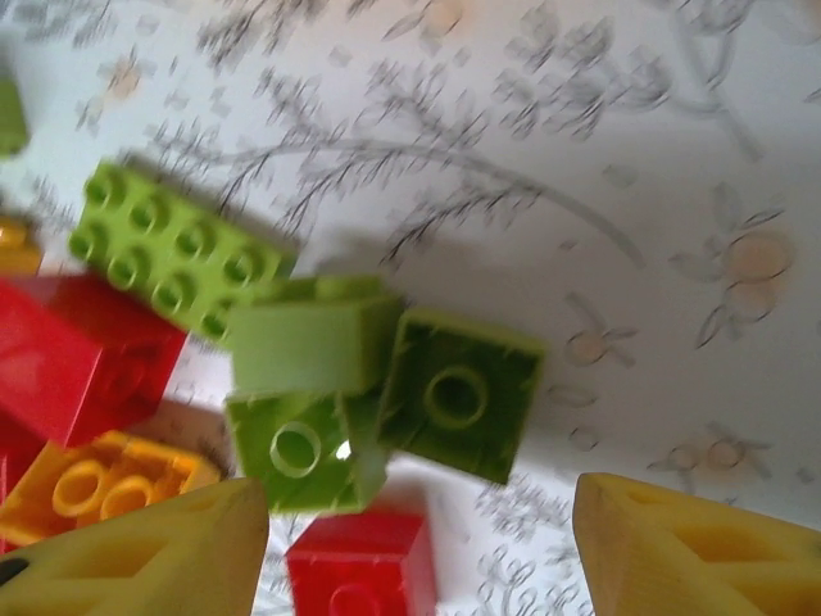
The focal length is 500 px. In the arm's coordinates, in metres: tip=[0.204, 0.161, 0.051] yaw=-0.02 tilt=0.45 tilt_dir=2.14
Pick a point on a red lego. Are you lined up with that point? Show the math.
Red lego: at (366, 564)
Going straight down, the gripper lands at: (442, 461)
Gap right in the picture ≈ -0.017 m
Gap up in the picture ≈ -0.025 m
Picture right, in the arm's axes = (cos(yaw), sin(yaw)) = (cos(-0.02), sin(-0.02)) = (1.000, -0.020)
Picture up, in the arm's axes = (-sin(yaw), cos(yaw)) = (0.020, 1.000)
Move = gap right × picture right + gap up × picture up = -0.017 × (1.000, -0.020) + (-0.025) × (0.020, 1.000) = (-0.018, -0.025) m
New position = tip + move = (0.204, 0.161) + (-0.018, -0.025) = (0.186, 0.136) m
Distance to move = √((-0.018)² + (-0.025)²) = 0.031 m
Lined up (within 0.02 m)? 0.031 ≥ 0.02, so no
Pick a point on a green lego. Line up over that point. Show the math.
Green lego: at (463, 379)
Going straight down, the gripper lands at: (442, 461)
Gap right in the picture ≈ 0.005 m
Gap up in the picture ≈ 0.018 m
Picture right, in the arm's axes = (cos(yaw), sin(yaw)) = (cos(-0.02), sin(-0.02)) = (1.000, -0.020)
Picture up, in the arm's axes = (-sin(yaw), cos(yaw)) = (0.020, 1.000)
Move = gap right × picture right + gap up × picture up = 0.005 × (1.000, -0.020) + 0.018 × (0.020, 1.000) = (0.005, 0.018) m
New position = tip + move = (0.204, 0.161) + (0.005, 0.018) = (0.209, 0.179) m
Distance to move = √(0.005² + 0.018²) = 0.019 m
Lined up before the move (within 0.02 m)? 0.019 < 0.02, so yes
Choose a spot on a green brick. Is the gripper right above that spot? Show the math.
Green brick: at (314, 454)
Going straight down, the gripper lands at: (442, 461)
Gap right in the picture ≈ -0.032 m
Gap up in the picture ≈ -0.003 m
Picture right, in the arm's axes = (cos(yaw), sin(yaw)) = (cos(-0.02), sin(-0.02)) = (1.000, -0.020)
Picture up, in the arm's axes = (-sin(yaw), cos(yaw)) = (0.020, 1.000)
Move = gap right × picture right + gap up × picture up = -0.032 × (1.000, -0.020) + (-0.003) × (0.020, 1.000) = (-0.032, -0.002) m
New position = tip + move = (0.204, 0.161) + (-0.032, -0.002) = (0.172, 0.159) m
Distance to move = √((-0.032)² + (-0.002)²) = 0.032 m
Lined up (within 0.02 m)? 0.032 ≥ 0.02, so no
